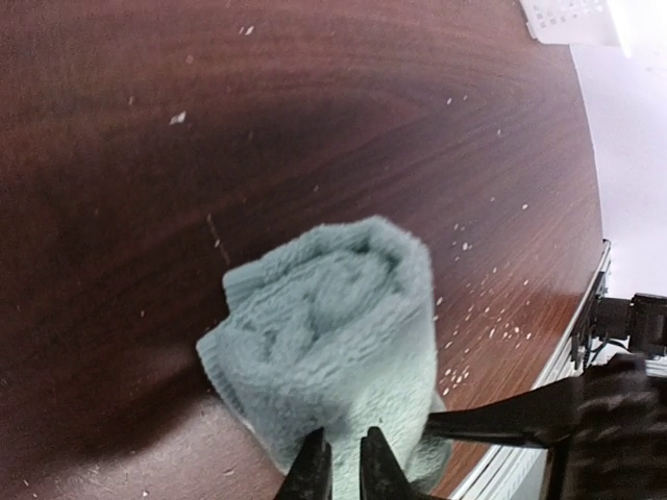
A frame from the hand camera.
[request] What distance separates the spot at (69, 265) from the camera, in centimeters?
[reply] About 8.4 centimeters.
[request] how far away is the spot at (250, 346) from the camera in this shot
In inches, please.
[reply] Its depth is about 3.6 inches.
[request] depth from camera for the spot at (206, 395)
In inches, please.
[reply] About 4.5 inches.
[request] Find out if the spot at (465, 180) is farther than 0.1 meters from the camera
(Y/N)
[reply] Y
